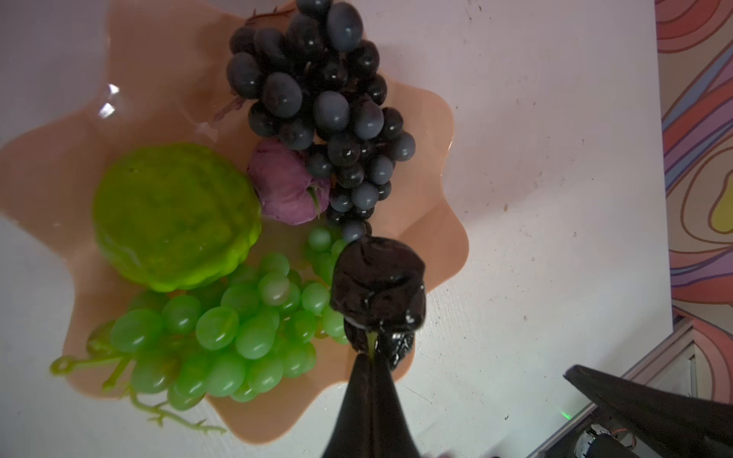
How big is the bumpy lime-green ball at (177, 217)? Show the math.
Physical size ≈ 6.9 cm
Edge pixels: (168, 145), (186, 288)
Size in the image = √((186 − 168)² + (288 − 145)²) = 144 px
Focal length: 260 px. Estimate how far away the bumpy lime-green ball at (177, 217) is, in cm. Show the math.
Depth = focal length × physical size ÷ size in the image = 260 × 6.9 ÷ 144 = 12.5 cm
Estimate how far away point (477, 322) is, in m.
0.296
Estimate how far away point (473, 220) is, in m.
0.280
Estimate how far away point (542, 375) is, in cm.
34.3
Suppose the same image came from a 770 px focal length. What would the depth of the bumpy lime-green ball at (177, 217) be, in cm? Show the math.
Depth = focal length × physical size ÷ size in the image = 770 × 6.9 ÷ 144 = 36.9 cm
